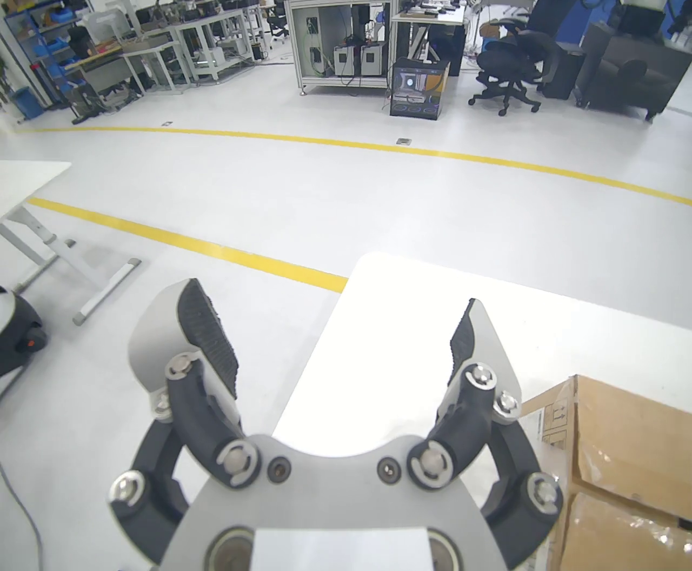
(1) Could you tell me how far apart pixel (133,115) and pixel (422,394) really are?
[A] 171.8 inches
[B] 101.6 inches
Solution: [A]
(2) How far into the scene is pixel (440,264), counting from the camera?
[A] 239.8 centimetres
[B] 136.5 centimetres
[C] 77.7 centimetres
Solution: [B]
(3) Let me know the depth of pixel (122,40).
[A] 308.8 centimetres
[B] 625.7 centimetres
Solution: [A]
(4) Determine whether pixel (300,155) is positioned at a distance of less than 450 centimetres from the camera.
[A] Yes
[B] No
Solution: [A]
